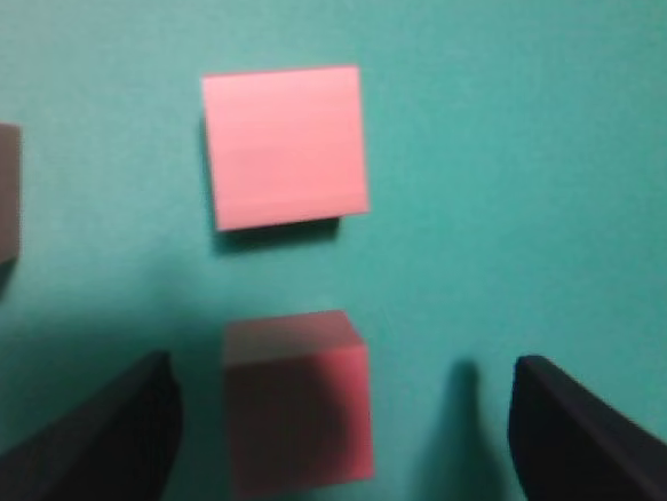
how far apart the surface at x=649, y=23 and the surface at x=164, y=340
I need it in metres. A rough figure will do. 0.15 m
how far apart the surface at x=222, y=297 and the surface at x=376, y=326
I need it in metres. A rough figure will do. 0.04 m
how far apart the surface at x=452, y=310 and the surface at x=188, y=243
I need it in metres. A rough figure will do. 0.07 m
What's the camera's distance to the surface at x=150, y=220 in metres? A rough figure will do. 0.13 m
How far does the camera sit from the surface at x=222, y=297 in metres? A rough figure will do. 0.14 m
